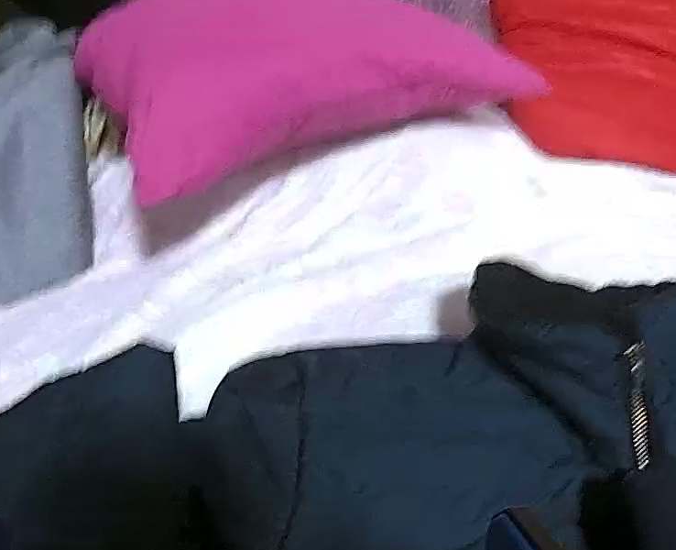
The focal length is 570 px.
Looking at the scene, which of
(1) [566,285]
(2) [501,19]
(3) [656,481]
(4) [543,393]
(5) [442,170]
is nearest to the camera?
(3) [656,481]

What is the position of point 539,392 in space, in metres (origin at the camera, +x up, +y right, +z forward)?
(-0.060, 0.110, 0.284)

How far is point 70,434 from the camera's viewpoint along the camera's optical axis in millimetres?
203

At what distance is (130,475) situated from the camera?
0.195 metres

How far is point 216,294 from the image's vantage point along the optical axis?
1.405 ft

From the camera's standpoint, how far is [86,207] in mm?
526

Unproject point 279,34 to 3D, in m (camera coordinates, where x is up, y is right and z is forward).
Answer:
(0.240, -0.050, 0.522)

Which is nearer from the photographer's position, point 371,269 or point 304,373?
point 304,373

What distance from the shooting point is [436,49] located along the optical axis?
20.65 inches

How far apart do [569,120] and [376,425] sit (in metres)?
0.657

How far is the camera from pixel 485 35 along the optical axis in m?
0.931

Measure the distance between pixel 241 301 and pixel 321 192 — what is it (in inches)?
7.14

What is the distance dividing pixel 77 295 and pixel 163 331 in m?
0.122

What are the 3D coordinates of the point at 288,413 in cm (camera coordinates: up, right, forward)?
(-6.7, -2.3, 26.5)

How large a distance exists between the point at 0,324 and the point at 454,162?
47.9 centimetres

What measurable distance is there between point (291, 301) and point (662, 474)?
28.1cm

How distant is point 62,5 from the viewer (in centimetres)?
77.4

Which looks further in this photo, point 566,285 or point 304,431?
point 566,285

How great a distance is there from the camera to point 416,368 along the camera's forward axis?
0.300 metres

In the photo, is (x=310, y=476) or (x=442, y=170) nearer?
(x=310, y=476)

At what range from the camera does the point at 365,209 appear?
1.784 feet

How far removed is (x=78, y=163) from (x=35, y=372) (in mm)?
258

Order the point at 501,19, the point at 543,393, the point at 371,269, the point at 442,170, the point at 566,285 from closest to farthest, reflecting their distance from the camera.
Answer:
the point at 543,393 → the point at 566,285 → the point at 371,269 → the point at 442,170 → the point at 501,19
